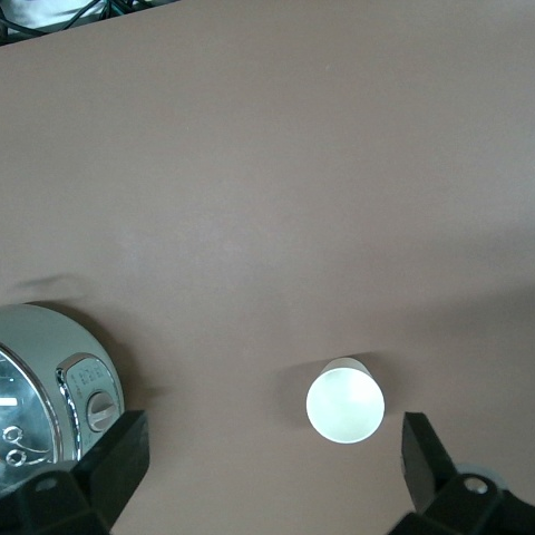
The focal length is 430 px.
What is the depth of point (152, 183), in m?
0.519
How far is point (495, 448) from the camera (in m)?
0.497
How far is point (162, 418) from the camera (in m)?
0.535
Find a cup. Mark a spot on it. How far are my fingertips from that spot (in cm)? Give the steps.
Where the fingertips would meet: pixel (275, 435), depth ≈ 16.4 cm
Cup: pixel (344, 398), depth ≈ 42.7 cm
Forward = object depth − fingertip depth = 42.7 − 16.4 = 26.3 cm
Right of the fingertips ≈ 5.3 cm
Down from the fingertips ≈ 6.3 cm
Distance = √(forward² + right² + down²) = √(26.3² + 5.3² + 6.3²) = 27.6 cm
